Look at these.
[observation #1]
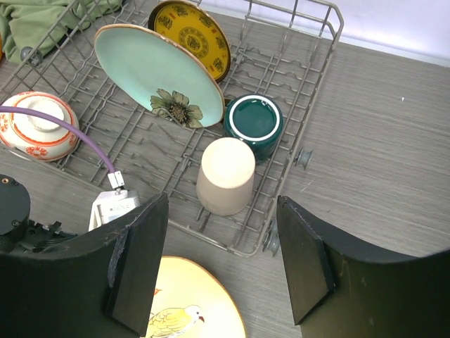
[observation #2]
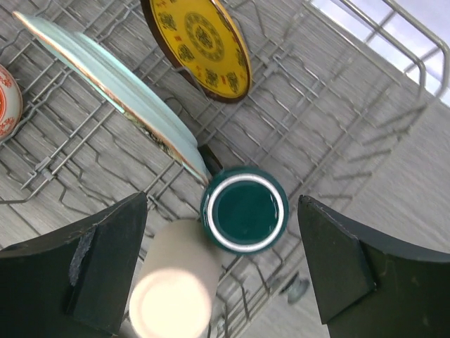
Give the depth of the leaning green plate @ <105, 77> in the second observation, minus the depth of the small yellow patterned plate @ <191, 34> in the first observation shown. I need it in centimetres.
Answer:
-28.3 cm
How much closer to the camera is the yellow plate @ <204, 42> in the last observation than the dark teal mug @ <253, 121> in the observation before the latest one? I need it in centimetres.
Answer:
9.0 cm
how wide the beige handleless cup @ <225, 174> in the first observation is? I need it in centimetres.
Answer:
6.3 cm
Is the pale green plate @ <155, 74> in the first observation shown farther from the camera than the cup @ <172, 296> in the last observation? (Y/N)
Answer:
Y
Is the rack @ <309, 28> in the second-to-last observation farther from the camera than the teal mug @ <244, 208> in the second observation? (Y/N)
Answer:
Y
